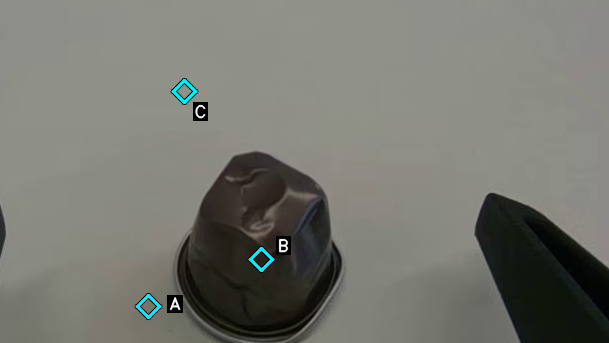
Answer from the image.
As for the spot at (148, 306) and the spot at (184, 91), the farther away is the spot at (184, 91).
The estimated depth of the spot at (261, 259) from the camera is 12 cm.
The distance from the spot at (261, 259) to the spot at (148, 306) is 3 cm.
